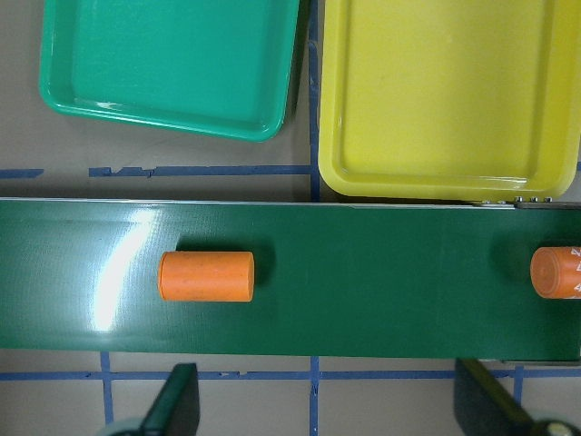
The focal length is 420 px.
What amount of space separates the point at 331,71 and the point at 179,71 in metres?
0.161

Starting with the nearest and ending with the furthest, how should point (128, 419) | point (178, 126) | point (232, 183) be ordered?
point (178, 126), point (232, 183), point (128, 419)

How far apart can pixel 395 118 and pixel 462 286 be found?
0.185 m

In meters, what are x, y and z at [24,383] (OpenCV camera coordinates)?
(-0.318, 0.197, 0.499)

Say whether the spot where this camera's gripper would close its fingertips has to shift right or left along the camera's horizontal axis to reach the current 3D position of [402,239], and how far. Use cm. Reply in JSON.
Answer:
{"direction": "right", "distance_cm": 9.2}

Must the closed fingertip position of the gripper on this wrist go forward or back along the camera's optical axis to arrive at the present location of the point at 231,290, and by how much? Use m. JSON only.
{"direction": "forward", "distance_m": 0.212}

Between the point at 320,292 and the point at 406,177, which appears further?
the point at 406,177

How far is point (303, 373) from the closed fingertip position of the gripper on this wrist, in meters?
0.349

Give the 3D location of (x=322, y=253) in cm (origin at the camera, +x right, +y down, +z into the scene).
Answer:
(2.9, 3.4, 40.0)

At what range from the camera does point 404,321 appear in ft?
1.331

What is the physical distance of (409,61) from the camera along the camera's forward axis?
443mm

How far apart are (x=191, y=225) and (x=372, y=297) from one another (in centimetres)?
18.6

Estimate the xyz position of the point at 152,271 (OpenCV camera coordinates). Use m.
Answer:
(-0.135, 0.051, 0.406)

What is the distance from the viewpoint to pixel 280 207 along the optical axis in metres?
0.396

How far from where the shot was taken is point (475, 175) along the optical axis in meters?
0.457

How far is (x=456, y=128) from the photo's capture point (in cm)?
45.1

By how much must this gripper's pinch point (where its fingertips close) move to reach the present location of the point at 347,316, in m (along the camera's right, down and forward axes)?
(0.041, 0.037, 0.246)

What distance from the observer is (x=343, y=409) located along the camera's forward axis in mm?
494

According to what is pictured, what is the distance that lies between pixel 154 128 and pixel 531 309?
0.424m

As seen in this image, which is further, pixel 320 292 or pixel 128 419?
pixel 128 419

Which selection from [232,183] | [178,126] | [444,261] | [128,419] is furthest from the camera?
[128,419]

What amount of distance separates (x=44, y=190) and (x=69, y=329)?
16.1cm

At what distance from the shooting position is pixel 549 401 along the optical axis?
0.490m

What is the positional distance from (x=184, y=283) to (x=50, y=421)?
302mm

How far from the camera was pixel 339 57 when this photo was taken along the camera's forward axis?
42.9cm

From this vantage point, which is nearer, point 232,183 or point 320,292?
point 320,292

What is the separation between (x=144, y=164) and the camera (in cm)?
46.3
